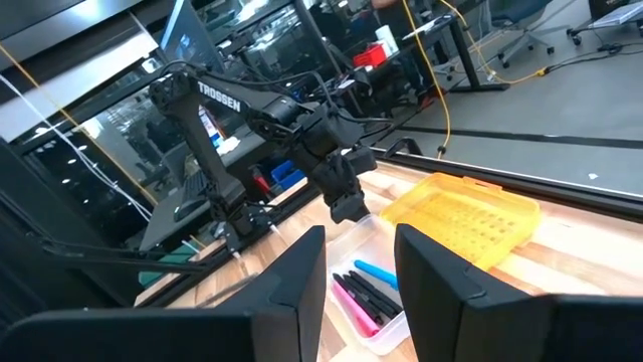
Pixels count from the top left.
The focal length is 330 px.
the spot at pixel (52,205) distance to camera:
2.47m
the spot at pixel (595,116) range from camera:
1.99m
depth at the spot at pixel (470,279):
0.07m
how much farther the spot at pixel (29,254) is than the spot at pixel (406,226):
0.52m
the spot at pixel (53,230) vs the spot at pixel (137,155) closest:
the spot at pixel (53,230)
